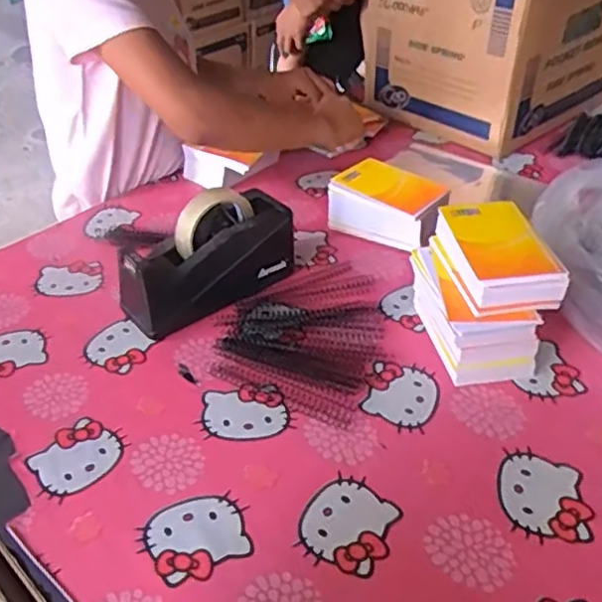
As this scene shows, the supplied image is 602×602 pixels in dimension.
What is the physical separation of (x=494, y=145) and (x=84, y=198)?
0.643 m

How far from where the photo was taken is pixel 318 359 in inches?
27.62

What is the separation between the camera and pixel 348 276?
825mm

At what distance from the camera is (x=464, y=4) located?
1.002 meters

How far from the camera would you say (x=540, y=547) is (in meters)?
0.536

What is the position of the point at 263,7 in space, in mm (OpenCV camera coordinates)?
(-134, -1034, 2363)

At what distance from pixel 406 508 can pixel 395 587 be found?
2.81 inches

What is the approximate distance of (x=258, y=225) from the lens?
0.754 m

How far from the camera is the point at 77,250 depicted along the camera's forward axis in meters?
0.867

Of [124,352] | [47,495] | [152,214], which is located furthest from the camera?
[152,214]

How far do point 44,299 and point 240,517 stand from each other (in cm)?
40.0

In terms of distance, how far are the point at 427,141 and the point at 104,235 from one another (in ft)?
1.886

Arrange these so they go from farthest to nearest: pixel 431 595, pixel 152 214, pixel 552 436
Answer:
pixel 152 214
pixel 552 436
pixel 431 595

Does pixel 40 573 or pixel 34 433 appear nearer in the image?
pixel 40 573

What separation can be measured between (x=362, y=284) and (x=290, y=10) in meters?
1.016

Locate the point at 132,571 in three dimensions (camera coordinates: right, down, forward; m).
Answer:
(-0.132, 0.213, 0.506)

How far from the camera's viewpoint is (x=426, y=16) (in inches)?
42.74

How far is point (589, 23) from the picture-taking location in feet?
3.511

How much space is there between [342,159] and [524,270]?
20.04 inches

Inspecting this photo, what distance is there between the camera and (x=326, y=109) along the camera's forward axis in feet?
3.289

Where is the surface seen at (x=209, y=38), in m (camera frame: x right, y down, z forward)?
(-0.310, -0.882, 2.235)

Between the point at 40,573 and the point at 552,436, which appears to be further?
the point at 552,436

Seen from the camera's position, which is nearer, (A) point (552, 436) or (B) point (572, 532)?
(B) point (572, 532)
